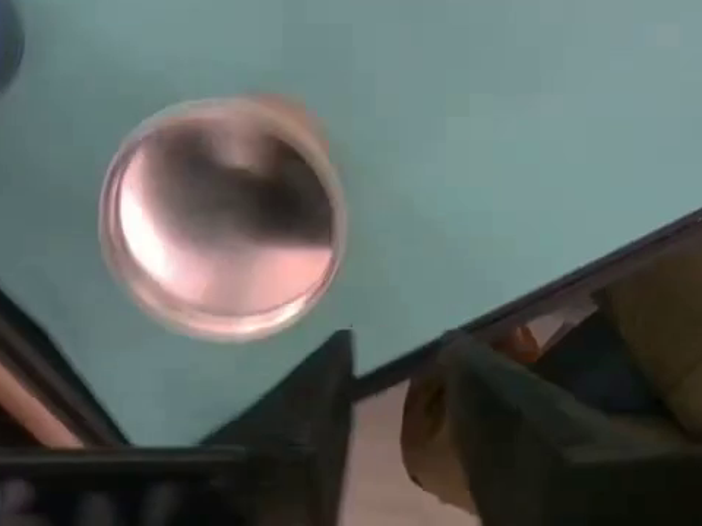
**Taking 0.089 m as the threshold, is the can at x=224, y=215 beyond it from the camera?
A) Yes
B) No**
A

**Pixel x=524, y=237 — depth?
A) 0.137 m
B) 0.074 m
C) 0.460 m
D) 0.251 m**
D

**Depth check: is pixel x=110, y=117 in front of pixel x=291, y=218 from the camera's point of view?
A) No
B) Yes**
A

